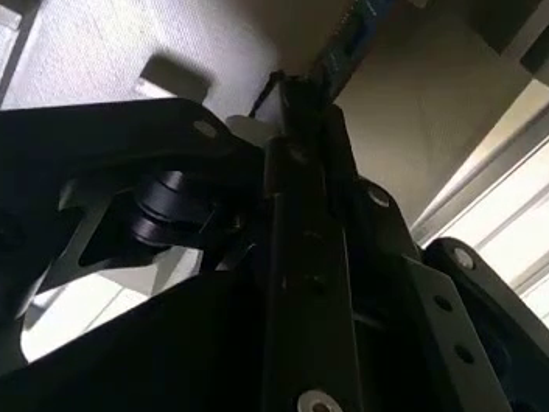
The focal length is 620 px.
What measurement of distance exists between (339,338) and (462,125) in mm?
107

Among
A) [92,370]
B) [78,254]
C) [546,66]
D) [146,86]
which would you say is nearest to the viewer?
[92,370]

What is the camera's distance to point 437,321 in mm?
86

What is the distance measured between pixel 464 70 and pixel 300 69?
0.139ft

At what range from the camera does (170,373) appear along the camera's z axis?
0.236 feet

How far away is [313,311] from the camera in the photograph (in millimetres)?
79

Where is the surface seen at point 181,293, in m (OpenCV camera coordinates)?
(-0.012, 0.011, 0.084)

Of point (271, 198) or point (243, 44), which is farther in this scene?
point (243, 44)

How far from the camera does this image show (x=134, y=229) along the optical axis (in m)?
0.106

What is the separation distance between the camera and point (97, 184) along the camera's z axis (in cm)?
9.3

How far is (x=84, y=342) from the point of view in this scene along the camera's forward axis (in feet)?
0.236

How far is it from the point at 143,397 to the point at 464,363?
4.0 centimetres

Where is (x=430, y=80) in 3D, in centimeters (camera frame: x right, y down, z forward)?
(4.1, -3.3, 15.8)

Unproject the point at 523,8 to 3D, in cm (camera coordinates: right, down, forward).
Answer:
(5.8, -4.6, 13.9)

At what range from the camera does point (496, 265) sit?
0.659 ft

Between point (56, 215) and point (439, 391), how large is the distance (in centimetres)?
5.3

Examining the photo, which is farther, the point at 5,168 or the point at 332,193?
the point at 332,193

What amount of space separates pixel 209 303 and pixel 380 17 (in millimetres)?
85

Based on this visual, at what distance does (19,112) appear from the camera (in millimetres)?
94

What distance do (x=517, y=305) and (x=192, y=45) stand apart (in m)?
0.097

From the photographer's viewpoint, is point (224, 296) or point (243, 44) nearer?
point (224, 296)

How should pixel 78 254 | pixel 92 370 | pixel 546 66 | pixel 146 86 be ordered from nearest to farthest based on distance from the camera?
pixel 92 370 < pixel 78 254 < pixel 546 66 < pixel 146 86

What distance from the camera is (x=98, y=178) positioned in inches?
3.64
